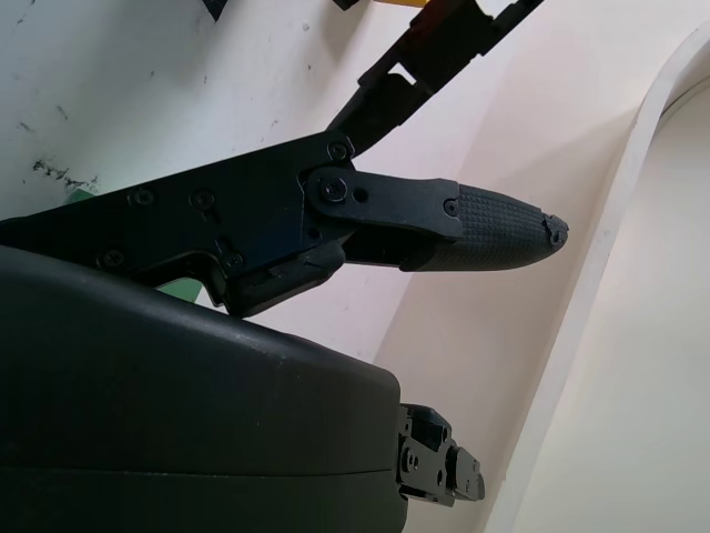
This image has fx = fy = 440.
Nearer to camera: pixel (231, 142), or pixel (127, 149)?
pixel (127, 149)

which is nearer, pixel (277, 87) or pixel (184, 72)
pixel (184, 72)

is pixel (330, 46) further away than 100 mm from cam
yes

